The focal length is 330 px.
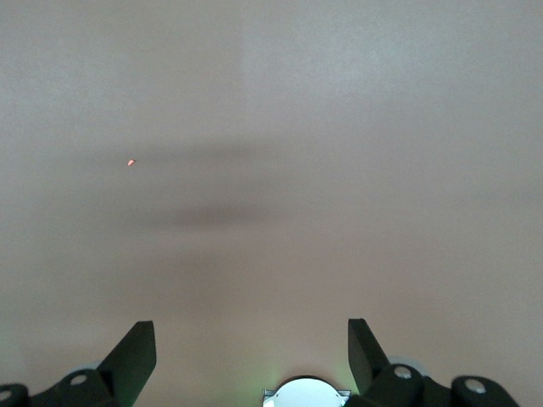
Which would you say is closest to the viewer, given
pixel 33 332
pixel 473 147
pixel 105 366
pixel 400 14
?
pixel 105 366

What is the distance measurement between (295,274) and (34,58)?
0.563 meters

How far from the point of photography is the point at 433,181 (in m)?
0.545

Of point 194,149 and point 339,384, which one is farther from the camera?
point 339,384

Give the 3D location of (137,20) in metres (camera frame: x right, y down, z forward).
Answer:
(-0.205, -0.279, 0.492)

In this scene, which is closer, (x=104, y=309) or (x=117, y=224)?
(x=117, y=224)

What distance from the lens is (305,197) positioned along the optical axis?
22.25 inches

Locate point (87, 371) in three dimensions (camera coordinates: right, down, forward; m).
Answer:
(-0.062, 0.056, 0.109)

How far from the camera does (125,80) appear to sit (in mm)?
520

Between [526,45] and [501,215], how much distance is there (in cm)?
26.5

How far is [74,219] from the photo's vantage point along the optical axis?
600 millimetres

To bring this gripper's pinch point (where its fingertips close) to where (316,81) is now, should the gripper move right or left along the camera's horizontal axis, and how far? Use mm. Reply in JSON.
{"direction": "right", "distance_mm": 76}

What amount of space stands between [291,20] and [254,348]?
601 mm

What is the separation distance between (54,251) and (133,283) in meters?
0.161

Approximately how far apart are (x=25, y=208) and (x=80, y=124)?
201 mm

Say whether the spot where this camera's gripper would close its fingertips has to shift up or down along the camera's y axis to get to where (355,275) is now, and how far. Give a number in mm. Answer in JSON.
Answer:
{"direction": "down", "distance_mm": 72}

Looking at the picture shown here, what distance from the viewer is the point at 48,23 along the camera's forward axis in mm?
499

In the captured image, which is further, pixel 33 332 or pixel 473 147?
pixel 33 332

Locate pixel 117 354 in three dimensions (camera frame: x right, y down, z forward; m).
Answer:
(-0.057, 0.055, 0.119)

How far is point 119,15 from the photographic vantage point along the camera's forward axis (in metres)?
0.491

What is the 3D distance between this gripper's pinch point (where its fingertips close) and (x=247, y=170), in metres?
0.410

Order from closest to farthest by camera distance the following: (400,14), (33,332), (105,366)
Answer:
(105,366) → (400,14) → (33,332)

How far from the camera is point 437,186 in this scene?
546mm

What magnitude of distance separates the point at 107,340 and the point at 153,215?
0.310m

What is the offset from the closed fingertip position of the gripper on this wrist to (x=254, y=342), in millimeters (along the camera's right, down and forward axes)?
(-29, 221, 501)

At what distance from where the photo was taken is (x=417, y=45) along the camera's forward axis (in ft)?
1.583

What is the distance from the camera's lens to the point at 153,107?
0.530 meters
